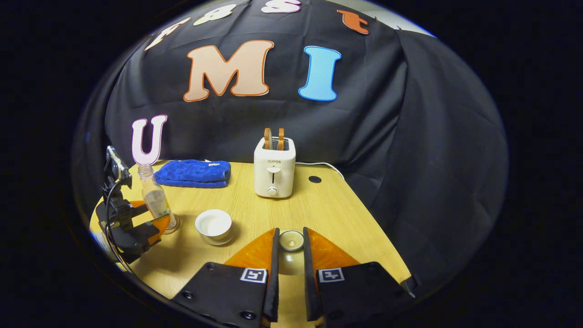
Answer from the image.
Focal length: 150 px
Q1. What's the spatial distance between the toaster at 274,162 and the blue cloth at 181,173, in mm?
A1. Approximately 410 millimetres.

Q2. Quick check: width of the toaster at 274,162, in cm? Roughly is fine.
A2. Around 12 centimetres, I'd say.

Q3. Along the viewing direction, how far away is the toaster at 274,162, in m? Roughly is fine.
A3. It's about 0.41 metres away.

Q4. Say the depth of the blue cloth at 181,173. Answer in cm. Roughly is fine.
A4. The depth is 47 centimetres.

